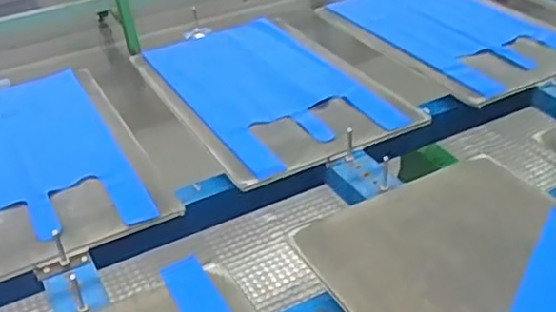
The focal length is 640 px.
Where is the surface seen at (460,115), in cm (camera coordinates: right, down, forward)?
(37.3, -8.3, 132.2)

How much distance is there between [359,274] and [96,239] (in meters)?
0.407

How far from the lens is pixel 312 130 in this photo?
1212 millimetres

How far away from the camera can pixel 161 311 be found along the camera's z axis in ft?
2.791

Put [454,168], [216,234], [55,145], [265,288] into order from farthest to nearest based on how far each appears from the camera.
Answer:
[216,234] > [265,288] > [55,145] > [454,168]

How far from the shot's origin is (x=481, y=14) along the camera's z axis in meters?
1.566

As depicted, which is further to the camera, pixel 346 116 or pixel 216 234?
pixel 216 234

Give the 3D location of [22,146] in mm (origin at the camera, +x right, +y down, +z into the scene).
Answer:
(-485, -19, 1210)

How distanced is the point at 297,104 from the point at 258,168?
8.82 inches

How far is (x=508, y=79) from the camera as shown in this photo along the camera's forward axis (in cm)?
140.3

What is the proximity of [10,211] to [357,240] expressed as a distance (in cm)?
56.3

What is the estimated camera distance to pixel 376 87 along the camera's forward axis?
1.321 metres

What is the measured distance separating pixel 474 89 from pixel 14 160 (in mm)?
896

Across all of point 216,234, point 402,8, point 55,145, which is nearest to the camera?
point 55,145

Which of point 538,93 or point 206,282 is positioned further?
point 538,93

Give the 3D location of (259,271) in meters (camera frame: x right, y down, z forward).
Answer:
(-0.063, 0.389, 2.154)

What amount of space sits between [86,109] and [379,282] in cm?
73.2

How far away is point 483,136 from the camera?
2.709 m

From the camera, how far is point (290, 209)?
225.6cm

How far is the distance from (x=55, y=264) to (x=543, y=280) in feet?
2.242

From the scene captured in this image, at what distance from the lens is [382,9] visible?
1673 millimetres

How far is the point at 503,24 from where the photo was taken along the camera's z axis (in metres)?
1.507

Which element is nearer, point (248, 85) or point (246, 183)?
point (246, 183)
